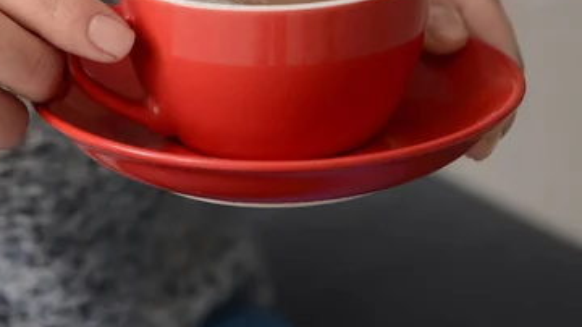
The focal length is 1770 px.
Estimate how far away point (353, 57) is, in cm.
54.3
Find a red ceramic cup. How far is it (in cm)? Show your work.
Location: (274, 52)
Endpoints: (80, 84), (422, 26)
Apparent span = √((422 − 80)² + (84 − 26)²) = 347 px
Actual span ≈ 10.8 cm
Depth = focal length × actual span ÷ apparent span = 1770 × 10.8 ÷ 347 = 55.1 cm
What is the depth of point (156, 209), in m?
0.76
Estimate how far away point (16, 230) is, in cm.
70.2
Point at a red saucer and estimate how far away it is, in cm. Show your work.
Location: (367, 169)
Endpoints: (52, 125), (513, 110)
Apparent span = √((513 − 52)² + (125 − 110)²) = 461 px
Actual span ≈ 14.3 cm
Depth = focal length × actual span ÷ apparent span = 1770 × 14.3 ÷ 461 = 54.9 cm
